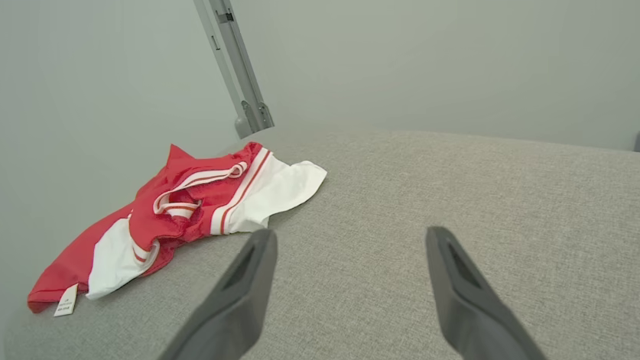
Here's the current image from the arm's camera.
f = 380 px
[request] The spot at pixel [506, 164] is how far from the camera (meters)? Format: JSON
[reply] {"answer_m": 0.397}
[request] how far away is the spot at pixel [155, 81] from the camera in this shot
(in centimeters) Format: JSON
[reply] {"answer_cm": 89.9}
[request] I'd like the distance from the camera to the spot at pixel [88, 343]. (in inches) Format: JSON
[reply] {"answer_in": 13.5}
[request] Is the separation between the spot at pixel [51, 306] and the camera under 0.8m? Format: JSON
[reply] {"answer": true}
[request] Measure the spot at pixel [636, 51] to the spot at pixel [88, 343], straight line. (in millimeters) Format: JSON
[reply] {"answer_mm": 843}
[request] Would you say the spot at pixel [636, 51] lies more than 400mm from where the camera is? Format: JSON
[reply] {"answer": true}
